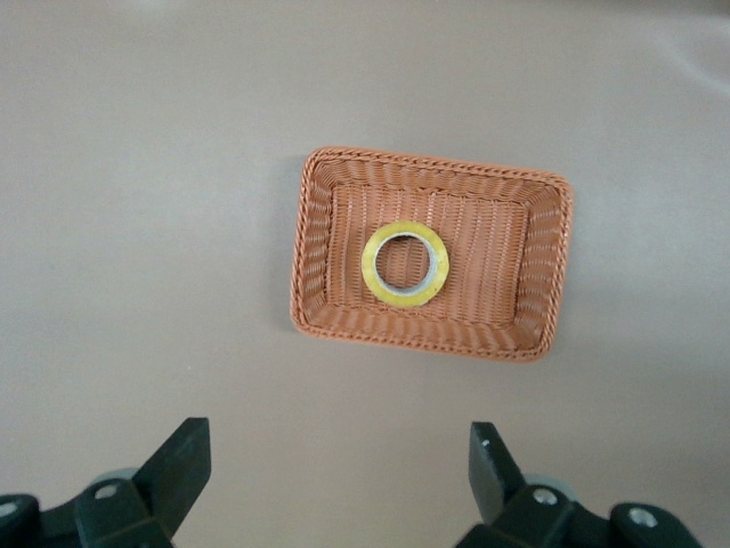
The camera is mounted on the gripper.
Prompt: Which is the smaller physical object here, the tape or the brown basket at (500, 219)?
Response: The tape

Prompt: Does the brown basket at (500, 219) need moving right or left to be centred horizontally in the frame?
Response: Left

